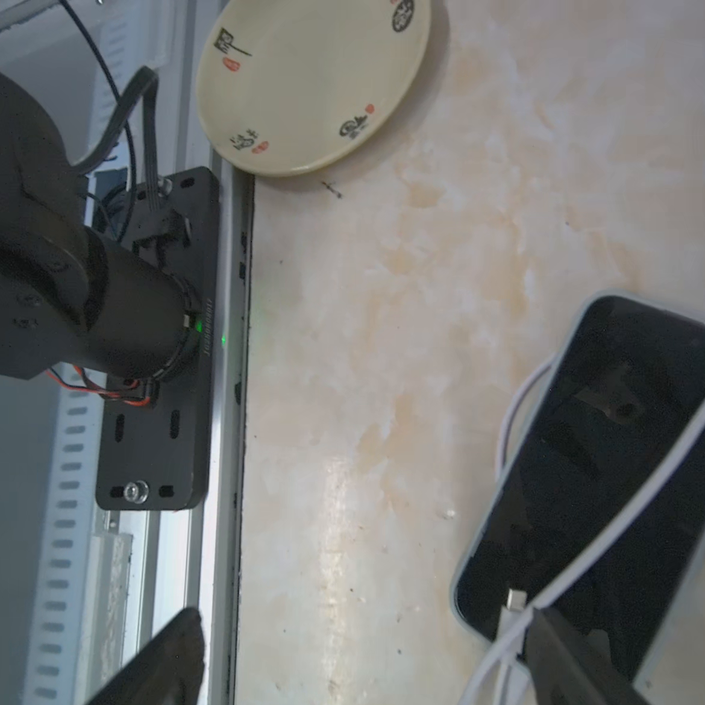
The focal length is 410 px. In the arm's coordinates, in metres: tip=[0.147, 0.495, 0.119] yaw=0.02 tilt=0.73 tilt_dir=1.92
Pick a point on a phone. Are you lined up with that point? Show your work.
Phone: at (593, 488)
Spot straight below the gripper: (432, 544)
Offset right in the picture ≈ 0.069 m
Offset up in the picture ≈ 0.025 m
Picture right, in the arm's axes = (cos(yaw), sin(yaw)) = (cos(0.02), sin(0.02)) = (1.000, 0.020)
Picture up, in the arm's axes = (-sin(yaw), cos(yaw)) = (-0.020, 1.000)
Move = offset right × picture right + offset up × picture up = 0.069 × (1.000, 0.020) + 0.025 × (-0.020, 1.000) = (0.069, 0.026) m
Goal = tip + move = (0.147, 0.495) + (0.069, 0.026) = (0.216, 0.521) m
Length of the move = √(0.069² + 0.026²) = 0.074 m
Lined up (within 0.02 m)? 0.074 ≥ 0.02, so no
